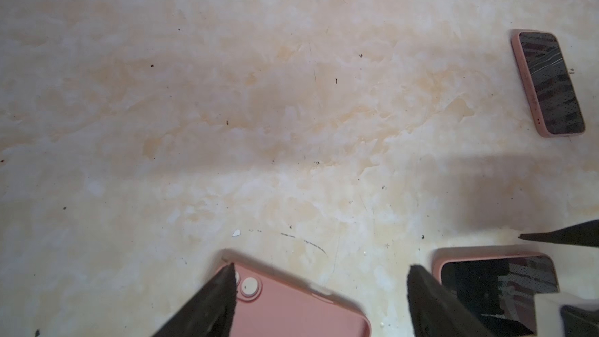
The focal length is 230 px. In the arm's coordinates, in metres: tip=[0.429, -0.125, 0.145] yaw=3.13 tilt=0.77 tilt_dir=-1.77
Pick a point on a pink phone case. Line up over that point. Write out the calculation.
Pink phone case: pixel (287, 320)
Where the gripper would land: (294, 247)
Gap right in the image ≈ -0.004 m
Gap up in the image ≈ -0.057 m
Image right, in the arm's axes = (cos(yaw), sin(yaw)) = (cos(3.13), sin(3.13)) = (-1.000, 0.012)
Image up, in the arm's axes = (-sin(yaw), cos(yaw)) = (-0.012, -1.000)
Move = gap right * image right + gap up * image up = -0.004 * (-1.000, 0.012) + (-0.057) * (-0.012, -1.000) = (0.005, 0.057) m
Goal = tip + move = (0.429, -0.125) + (0.005, 0.057) = (0.434, -0.068) m
Distance to move = sqrt(0.005^2 + 0.057^2) = 0.057 m
Lined up to begin with (within 0.02 m)? 0.057 >= 0.02, so no
